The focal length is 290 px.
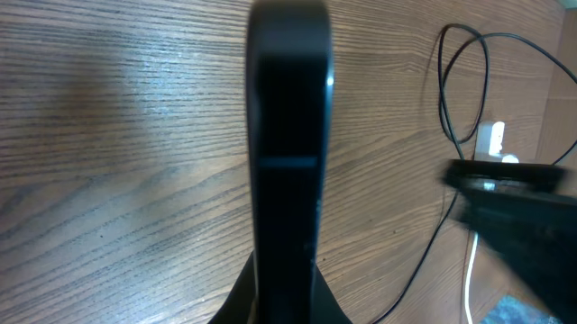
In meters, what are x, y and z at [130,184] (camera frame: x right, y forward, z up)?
(-0.111, 0.204, -0.015)

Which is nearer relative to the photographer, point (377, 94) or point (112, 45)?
point (112, 45)

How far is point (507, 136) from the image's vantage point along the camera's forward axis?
63.4cm

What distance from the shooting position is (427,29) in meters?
0.383

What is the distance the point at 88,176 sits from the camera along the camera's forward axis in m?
0.189

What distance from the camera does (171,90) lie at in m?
0.208

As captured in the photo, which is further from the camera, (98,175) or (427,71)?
(427,71)

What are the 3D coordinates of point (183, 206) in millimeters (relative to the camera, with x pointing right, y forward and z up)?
(-83, 230, -35)

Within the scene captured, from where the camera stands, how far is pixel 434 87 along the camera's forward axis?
41.8cm

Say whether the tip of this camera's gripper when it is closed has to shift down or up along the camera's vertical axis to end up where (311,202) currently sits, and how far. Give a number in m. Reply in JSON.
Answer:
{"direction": "up", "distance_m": 0.027}

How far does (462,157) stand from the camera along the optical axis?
1.674ft

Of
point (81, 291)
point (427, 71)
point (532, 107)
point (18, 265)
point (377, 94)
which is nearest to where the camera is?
point (18, 265)

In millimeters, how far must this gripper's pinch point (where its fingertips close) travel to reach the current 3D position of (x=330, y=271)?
282

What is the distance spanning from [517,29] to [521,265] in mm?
570

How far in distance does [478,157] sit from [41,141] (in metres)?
0.617

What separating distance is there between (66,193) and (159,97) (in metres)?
0.085

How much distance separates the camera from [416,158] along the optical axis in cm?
42.3

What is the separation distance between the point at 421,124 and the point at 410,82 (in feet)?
0.222

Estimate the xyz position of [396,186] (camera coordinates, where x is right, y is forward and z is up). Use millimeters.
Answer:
(148, 406, -34)

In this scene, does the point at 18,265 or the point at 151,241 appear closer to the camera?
the point at 18,265

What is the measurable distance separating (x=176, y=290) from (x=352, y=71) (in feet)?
0.885

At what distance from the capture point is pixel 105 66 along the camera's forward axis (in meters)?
0.182

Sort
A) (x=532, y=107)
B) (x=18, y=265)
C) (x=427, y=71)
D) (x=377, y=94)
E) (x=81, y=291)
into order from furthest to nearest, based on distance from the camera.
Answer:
(x=532, y=107), (x=427, y=71), (x=377, y=94), (x=81, y=291), (x=18, y=265)

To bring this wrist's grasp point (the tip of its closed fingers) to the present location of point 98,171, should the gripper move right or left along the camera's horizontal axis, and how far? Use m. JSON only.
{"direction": "left", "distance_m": 0.124}

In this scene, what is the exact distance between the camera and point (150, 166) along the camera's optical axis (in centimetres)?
20.9

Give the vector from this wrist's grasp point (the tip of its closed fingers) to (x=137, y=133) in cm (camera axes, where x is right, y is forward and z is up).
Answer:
(-10.3, 10.5, 5.4)

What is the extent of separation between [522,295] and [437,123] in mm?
787
